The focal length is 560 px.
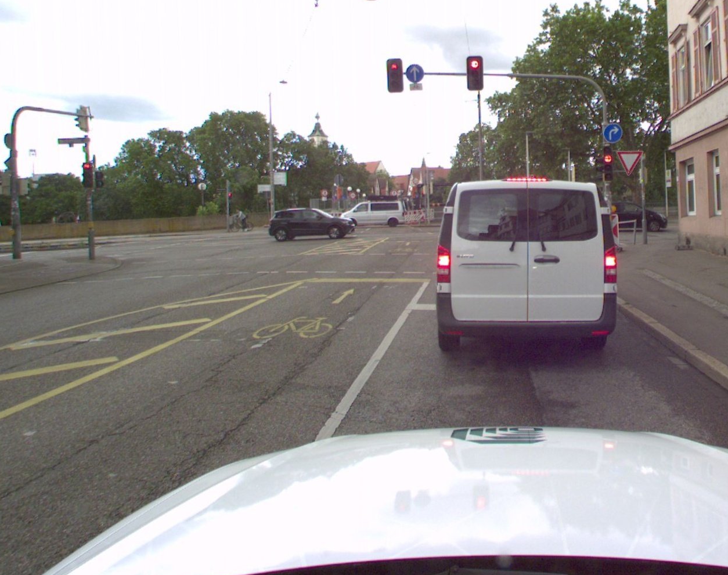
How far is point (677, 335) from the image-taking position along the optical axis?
6016mm

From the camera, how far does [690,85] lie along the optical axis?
48.6ft

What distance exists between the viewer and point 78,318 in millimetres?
9780

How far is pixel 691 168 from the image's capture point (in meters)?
16.5

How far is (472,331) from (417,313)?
3049mm

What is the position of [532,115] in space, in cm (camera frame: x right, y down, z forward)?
(1253, -1254, 3913)

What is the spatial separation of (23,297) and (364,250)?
959cm

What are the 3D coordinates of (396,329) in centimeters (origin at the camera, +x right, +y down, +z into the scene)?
(50, 52, 750)

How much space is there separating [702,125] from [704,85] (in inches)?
44.9

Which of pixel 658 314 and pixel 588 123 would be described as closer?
pixel 658 314

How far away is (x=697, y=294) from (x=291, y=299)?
6.94 metres

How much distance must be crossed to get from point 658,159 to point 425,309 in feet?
151

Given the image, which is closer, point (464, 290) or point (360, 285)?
point (464, 290)

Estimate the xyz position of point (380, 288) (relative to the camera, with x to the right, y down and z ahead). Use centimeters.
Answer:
(43, -1, 1123)

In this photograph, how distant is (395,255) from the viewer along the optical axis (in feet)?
58.1

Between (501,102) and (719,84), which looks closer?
(719,84)

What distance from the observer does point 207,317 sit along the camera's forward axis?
904 centimetres

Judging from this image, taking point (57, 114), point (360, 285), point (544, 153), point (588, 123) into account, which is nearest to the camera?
point (360, 285)

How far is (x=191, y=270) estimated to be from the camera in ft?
53.5

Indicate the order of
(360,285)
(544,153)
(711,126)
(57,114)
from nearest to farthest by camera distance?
(360,285)
(711,126)
(57,114)
(544,153)

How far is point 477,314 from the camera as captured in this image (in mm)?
5526

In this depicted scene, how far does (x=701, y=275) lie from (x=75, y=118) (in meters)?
28.9

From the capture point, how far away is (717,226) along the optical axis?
536 inches
